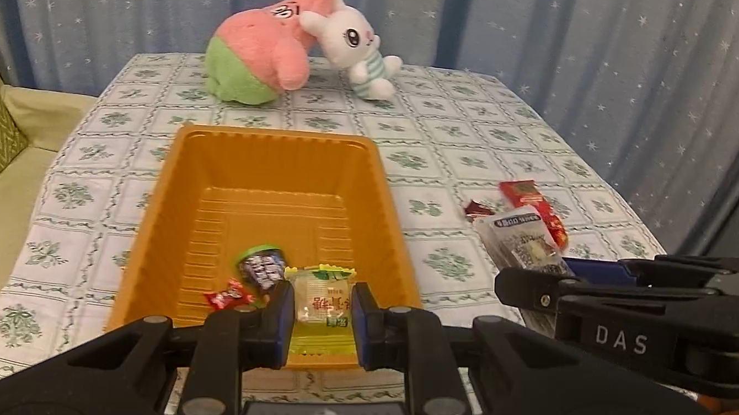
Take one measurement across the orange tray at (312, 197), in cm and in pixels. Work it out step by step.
Physical size ≈ 21.2 cm
Opposite edges: (139, 229), (394, 208)
Apparent size = √((394 − 139)² + (229 − 208)²) = 256 px
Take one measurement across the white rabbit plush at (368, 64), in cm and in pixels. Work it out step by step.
Physical size ≈ 15.6 cm
Opposite edges: (328, 16), (393, 94)
Apparent size = √((393 − 328)² + (94 − 16)²) = 102 px
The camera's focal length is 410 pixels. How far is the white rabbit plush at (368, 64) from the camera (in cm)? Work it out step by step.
Depth = focal length × physical size ÷ apparent size = 410 × 15.6 ÷ 102 = 62.7 cm
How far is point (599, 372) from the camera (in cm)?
6.0
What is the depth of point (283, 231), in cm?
40.3
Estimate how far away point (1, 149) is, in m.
0.877
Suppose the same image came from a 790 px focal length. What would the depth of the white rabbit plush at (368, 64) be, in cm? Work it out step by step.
Depth = focal length × physical size ÷ apparent size = 790 × 15.6 ÷ 102 = 120.8 cm
